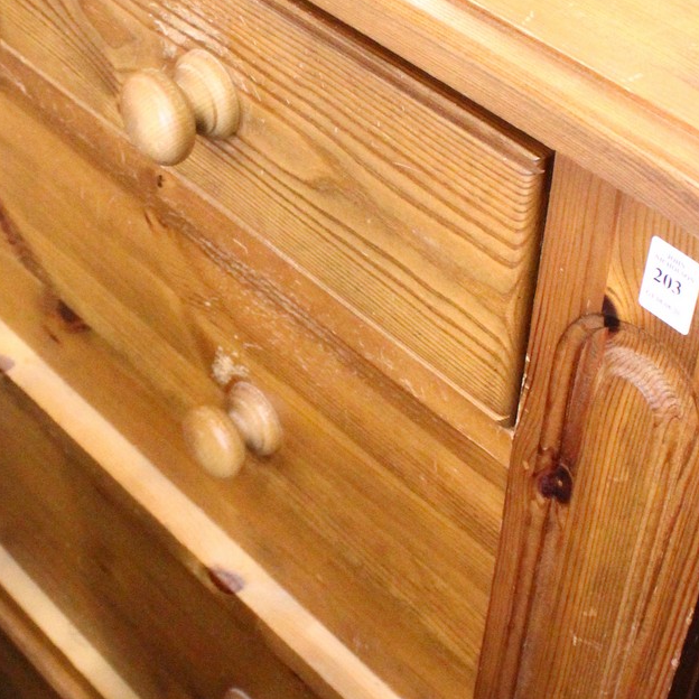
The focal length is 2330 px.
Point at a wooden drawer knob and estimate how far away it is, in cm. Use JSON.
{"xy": [180, 105], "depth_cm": 124.1}
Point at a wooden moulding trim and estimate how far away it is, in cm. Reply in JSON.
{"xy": [120, 465], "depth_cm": 156.9}
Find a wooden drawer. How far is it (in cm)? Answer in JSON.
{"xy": [164, 327], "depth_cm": 145.5}
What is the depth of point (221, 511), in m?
1.499
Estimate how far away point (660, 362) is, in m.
1.075
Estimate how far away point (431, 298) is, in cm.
117.2
